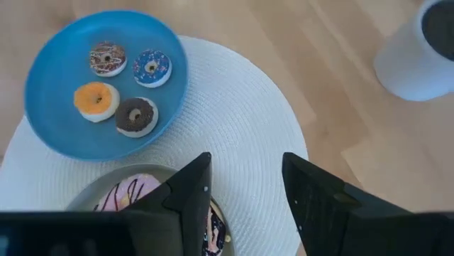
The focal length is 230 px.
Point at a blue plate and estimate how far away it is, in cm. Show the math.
Location: (49, 107)
Edges: (25, 85), (186, 85)
Span in pixels = 186 - 25 = 161 px
True span ~ 20.5 cm
Depth = focal length * true span / span in pixels = 230 * 20.5 / 161 = 29.3 cm
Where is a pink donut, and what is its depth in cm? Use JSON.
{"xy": [135, 192], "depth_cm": 22.2}
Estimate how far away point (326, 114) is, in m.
0.291
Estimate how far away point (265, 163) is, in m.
0.274
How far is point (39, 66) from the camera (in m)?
0.296
